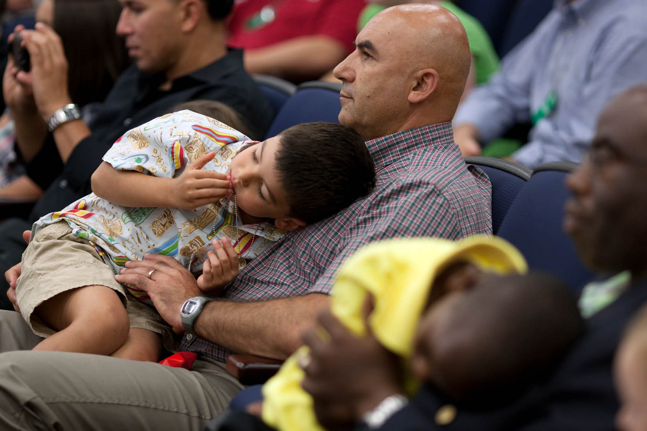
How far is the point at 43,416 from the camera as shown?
115 inches

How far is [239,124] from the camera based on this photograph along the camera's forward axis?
164 inches

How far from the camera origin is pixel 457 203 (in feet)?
10.8

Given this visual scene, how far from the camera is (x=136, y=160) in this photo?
11.7 feet

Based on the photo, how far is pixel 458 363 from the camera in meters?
1.97

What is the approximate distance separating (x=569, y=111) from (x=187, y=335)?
2.17 meters

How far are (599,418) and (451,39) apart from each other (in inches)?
78.2

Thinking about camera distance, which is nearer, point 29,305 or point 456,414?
point 456,414

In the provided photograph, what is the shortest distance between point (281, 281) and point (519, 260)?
1.26 meters

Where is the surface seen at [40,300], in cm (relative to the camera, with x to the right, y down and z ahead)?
(-63, 19, 348)

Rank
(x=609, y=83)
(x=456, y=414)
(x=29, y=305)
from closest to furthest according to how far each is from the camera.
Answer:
(x=456, y=414) < (x=29, y=305) < (x=609, y=83)

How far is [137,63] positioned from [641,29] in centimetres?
166

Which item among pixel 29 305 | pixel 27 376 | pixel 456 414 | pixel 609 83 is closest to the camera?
pixel 456 414

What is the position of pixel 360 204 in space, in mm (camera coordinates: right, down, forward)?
(81, -25, 3413)

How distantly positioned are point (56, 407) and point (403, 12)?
4.50 ft

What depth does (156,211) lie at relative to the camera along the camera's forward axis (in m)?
3.71

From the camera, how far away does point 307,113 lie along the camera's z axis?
15.0 ft

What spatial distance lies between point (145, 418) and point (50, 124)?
1997 mm

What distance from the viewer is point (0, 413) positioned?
9.37ft

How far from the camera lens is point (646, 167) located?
200 centimetres

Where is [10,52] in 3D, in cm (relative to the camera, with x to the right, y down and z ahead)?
(-107, -56, 533)

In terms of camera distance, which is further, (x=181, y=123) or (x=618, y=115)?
(x=181, y=123)
